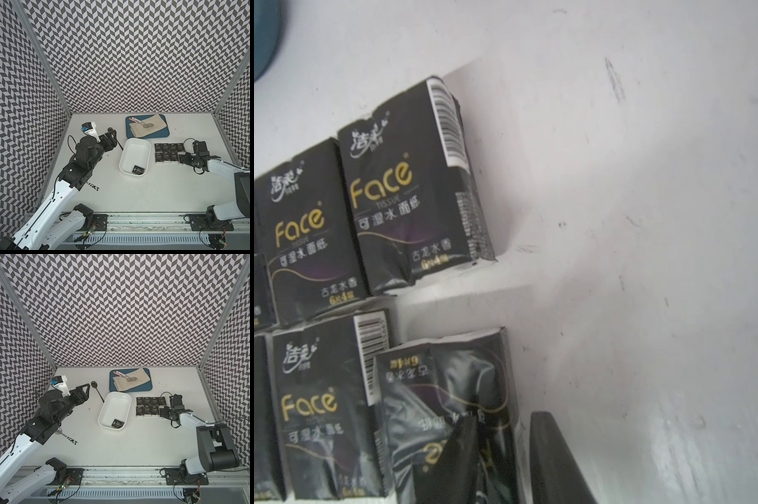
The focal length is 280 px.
The horizontal offset in the image from the tool tip to the upside-down packet near (446, 388) is 1.2 centimetres to the left.
